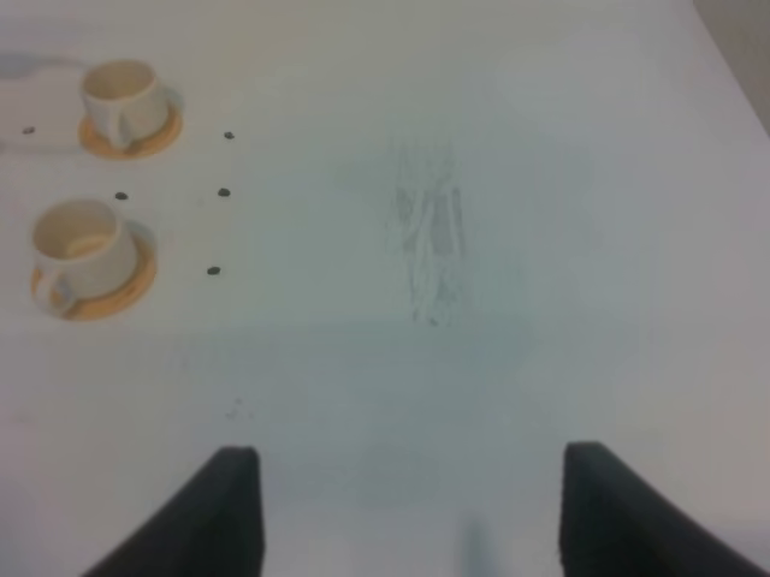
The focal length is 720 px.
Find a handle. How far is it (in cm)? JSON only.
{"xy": [52, 285], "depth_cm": 41.0}
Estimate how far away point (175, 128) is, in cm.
54.8
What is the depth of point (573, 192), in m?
0.505
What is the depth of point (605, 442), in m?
0.384
